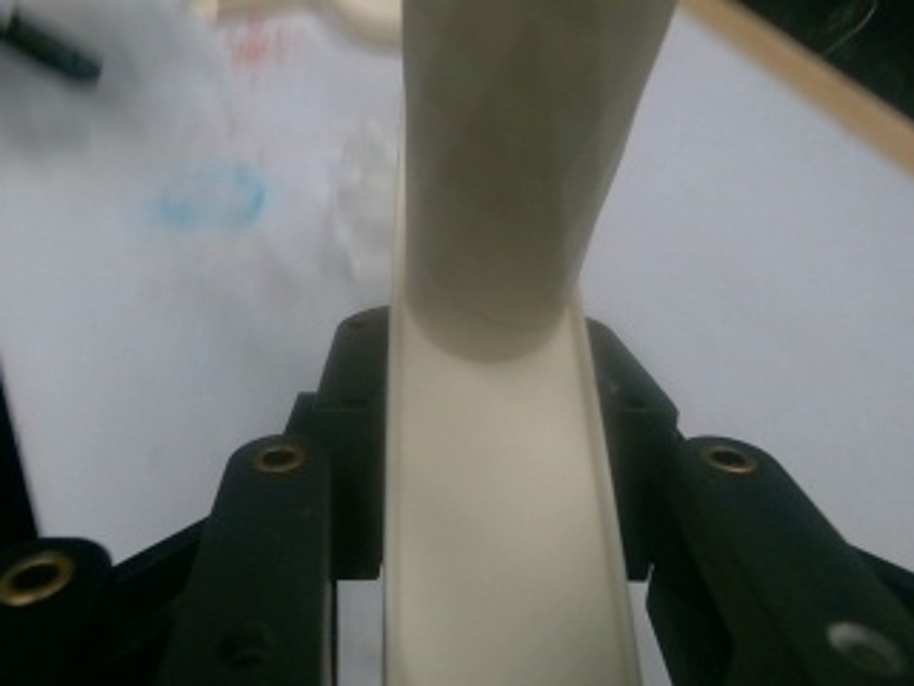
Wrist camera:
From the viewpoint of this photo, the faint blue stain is 312 millimeters away.
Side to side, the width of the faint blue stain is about 50 millimeters.
